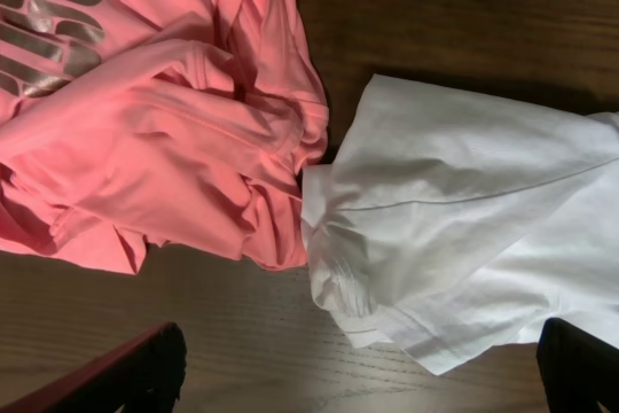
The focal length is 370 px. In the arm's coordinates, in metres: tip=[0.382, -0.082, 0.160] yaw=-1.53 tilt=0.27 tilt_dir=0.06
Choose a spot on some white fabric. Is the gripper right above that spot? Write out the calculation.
White fabric: pixel (504, 212)
Spot straight below the gripper: (353, 222)
Gap right in the image: about 0.091 m
Gap up in the image: about 0.007 m
Image right, in the arm's axes = (cos(yaw), sin(yaw)) = (cos(-1.53), sin(-1.53)) = (0.041, -0.999)
Image up, in the arm's axes = (-sin(yaw), cos(yaw)) = (0.999, 0.041)
Move = gap right * image right + gap up * image up = 0.091 * (0.041, -0.999) + 0.007 * (0.999, 0.041) = (0.011, -0.091) m
Goal = tip + move = (0.382, -0.082) + (0.011, -0.091) = (0.393, -0.173) m
Length of the move = sqrt(0.011^2 + (-0.091)^2) = 0.092 m
Lined up (within 0.02 m)? 0.092 >= 0.02, so no
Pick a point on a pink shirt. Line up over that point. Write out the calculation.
Pink shirt: pixel (156, 155)
Spot straight below the gripper: (353, 222)
Gap right in the image: about -0.113 m
Gap up in the image: about 0.040 m
Image right, in the arm's axes = (cos(yaw), sin(yaw)) = (cos(-1.53), sin(-1.53)) = (0.041, -0.999)
Image up, in the arm's axes = (-sin(yaw), cos(yaw)) = (0.999, 0.041)
Move = gap right * image right + gap up * image up = -0.113 * (0.041, -0.999) + 0.040 * (0.999, 0.041) = (0.035, 0.115) m
Goal = tip + move = (0.382, -0.082) + (0.035, 0.115) = (0.417, 0.033) m
Length of the move = sqrt(0.035^2 + 0.115^2) = 0.120 m
Already lined up (within 0.02 m)? 0.120 >= 0.02, so no
